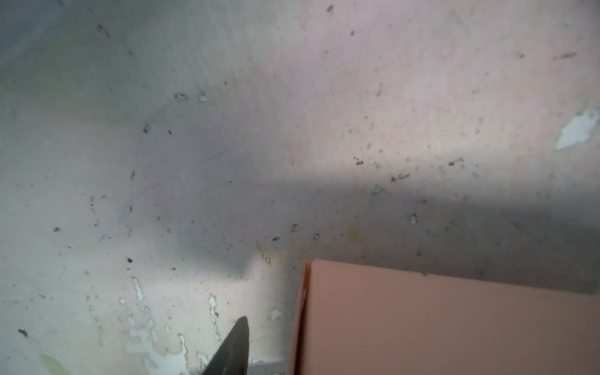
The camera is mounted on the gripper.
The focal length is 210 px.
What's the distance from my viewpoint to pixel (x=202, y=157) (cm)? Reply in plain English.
Measured from the camera, pixel (x=202, y=157) is 9.3cm away.
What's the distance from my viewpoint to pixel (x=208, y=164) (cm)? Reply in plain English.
Measured from the camera, pixel (x=208, y=164) is 9.4cm away.
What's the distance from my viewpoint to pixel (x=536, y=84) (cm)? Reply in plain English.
Measured from the camera, pixel (x=536, y=84) is 7.3cm away.
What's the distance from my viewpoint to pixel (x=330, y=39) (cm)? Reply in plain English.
Measured from the camera, pixel (x=330, y=39) is 7.4cm away.
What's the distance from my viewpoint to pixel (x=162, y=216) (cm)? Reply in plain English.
Measured from the camera, pixel (x=162, y=216) is 10.6cm away.
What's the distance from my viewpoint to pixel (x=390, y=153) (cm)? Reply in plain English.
Measured from the camera, pixel (x=390, y=153) is 8.5cm away.
